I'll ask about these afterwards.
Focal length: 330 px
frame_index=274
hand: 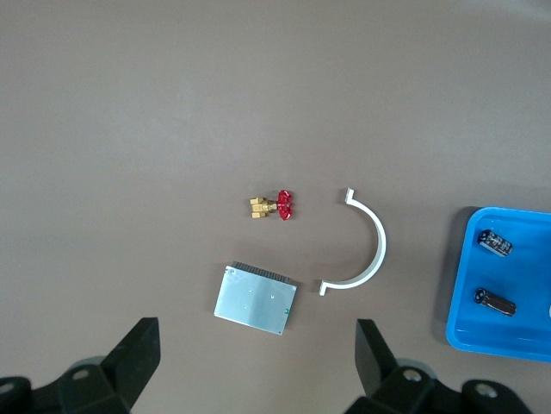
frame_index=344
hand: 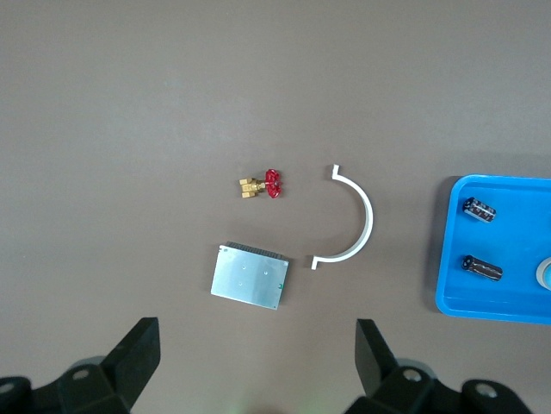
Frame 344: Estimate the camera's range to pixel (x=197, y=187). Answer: 63.7 cm
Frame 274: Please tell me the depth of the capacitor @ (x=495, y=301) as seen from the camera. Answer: 58.4 cm
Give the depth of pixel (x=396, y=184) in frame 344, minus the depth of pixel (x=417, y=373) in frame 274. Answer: 51.0 cm
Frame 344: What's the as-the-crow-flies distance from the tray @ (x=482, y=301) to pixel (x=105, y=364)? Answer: 69.4 cm
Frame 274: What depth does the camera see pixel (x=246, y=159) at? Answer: 60.0 cm
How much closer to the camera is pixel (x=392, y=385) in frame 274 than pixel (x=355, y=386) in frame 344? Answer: 58.0 cm
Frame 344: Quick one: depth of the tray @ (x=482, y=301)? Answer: 63.1 cm
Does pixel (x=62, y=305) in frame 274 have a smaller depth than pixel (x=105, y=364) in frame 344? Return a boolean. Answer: false
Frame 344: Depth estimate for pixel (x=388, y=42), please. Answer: 57.8 cm
